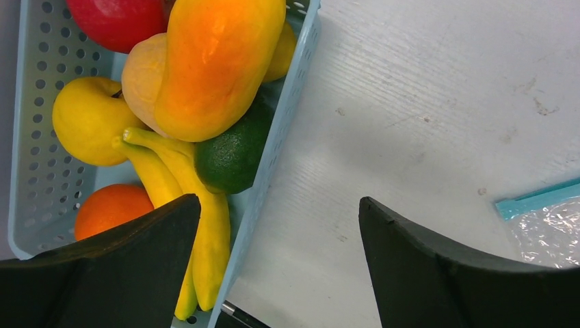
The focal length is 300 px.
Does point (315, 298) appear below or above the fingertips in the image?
below

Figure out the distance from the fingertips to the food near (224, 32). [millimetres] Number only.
91

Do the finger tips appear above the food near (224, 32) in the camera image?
no

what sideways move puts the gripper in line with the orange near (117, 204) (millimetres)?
150 left

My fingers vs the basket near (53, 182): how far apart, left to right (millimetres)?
227 left

